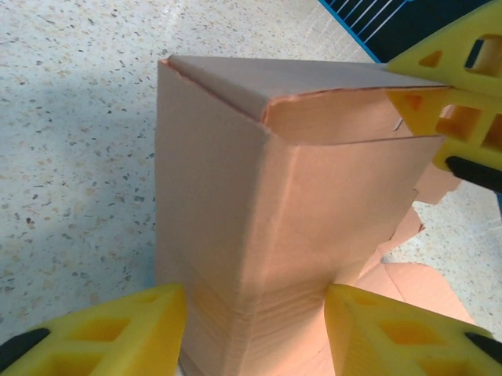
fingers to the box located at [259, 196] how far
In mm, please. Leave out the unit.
48

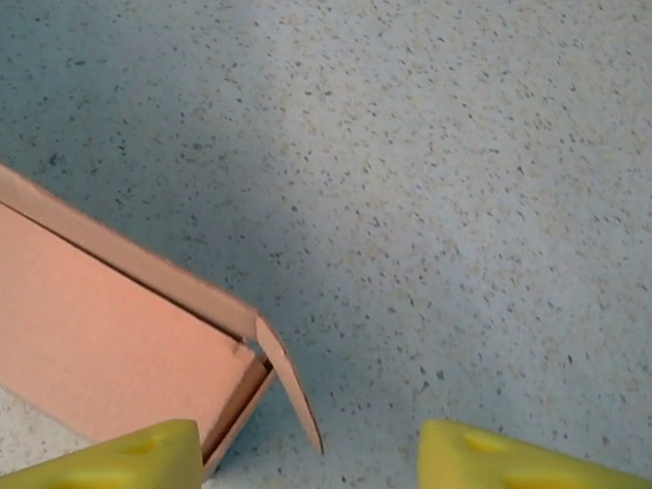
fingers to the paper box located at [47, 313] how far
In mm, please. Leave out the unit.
80

